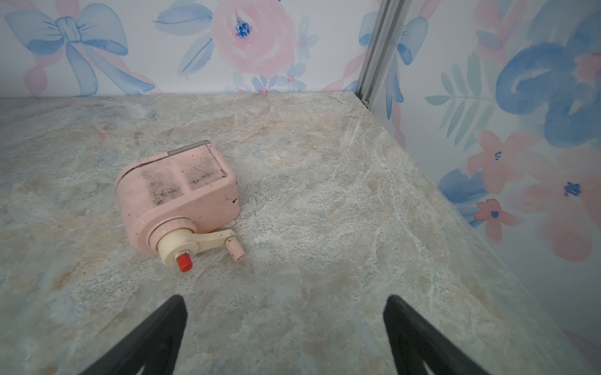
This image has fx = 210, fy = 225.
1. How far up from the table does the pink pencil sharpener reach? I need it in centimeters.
5.9
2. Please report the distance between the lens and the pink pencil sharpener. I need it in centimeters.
15.7
